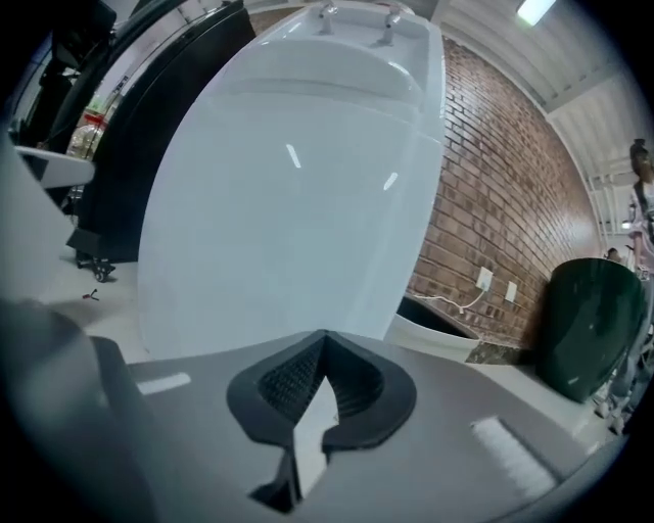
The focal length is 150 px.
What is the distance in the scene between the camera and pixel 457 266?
0.489 meters

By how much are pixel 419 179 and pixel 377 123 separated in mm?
64

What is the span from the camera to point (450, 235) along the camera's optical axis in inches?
19.08

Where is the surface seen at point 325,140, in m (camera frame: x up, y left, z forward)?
(0.099, 0.002, 0.111)

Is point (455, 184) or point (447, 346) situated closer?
point (447, 346)

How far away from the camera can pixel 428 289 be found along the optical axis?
1.632 ft

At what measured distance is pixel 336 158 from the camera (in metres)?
0.112

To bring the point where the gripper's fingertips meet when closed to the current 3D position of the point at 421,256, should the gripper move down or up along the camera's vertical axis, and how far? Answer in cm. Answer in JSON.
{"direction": "up", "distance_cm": 5.6}

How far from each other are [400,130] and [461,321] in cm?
73.3

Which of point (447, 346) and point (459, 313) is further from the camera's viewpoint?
point (459, 313)

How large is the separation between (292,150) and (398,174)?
0.091 metres

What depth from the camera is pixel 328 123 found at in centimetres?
11.1

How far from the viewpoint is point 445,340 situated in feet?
0.484

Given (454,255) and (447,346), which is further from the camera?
(454,255)

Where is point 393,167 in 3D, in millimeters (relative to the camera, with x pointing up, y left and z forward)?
(76, -55, 112)

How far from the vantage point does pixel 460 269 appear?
1.606 feet

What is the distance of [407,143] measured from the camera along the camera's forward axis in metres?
0.110

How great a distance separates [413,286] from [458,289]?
21.1 cm

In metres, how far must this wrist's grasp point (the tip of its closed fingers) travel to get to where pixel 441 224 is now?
0.594

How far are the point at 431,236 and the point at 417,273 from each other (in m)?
0.142

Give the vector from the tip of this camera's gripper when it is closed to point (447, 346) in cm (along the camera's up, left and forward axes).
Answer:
(-5.8, -15.6, 4.2)

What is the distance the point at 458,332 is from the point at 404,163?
0.287 m

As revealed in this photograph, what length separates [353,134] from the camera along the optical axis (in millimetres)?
110

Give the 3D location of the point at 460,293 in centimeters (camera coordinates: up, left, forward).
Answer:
(-14.2, -52.4, 49.4)
